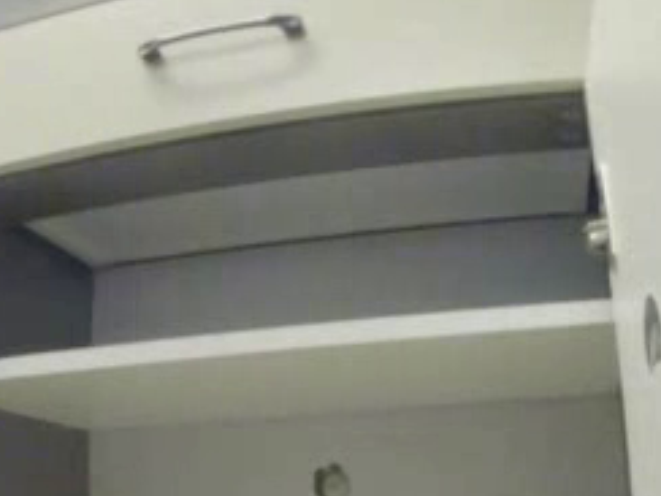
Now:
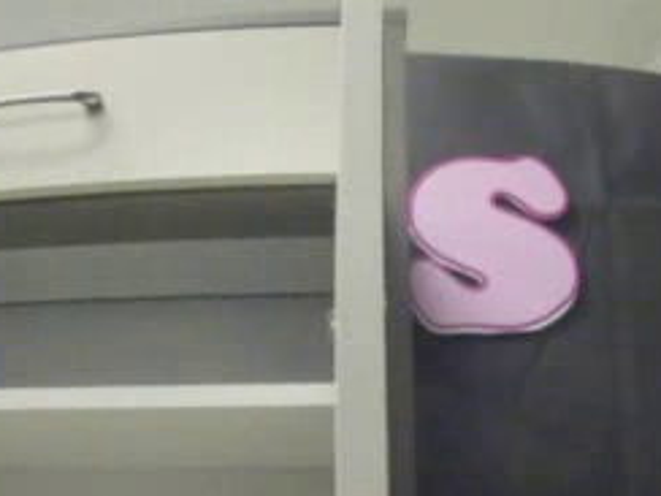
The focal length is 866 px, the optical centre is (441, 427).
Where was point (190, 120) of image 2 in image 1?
[406, 35]
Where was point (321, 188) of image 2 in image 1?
[564, 95]
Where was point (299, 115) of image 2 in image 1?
[531, 18]
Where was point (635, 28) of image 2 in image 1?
out of view
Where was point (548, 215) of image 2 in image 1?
out of view
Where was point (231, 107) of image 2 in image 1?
[440, 20]
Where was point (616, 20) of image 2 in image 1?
out of view
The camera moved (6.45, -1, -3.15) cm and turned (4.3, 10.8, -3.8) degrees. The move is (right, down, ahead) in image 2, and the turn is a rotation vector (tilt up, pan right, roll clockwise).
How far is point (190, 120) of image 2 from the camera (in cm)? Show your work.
In image 1: (406, 35)
Lens distortion: too large to triangulate
Estimated depth: about 53.6 cm
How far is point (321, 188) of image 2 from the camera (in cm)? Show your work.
In image 1: (564, 95)
Lens distortion: too large to triangulate
Estimated depth: about 54.3 cm
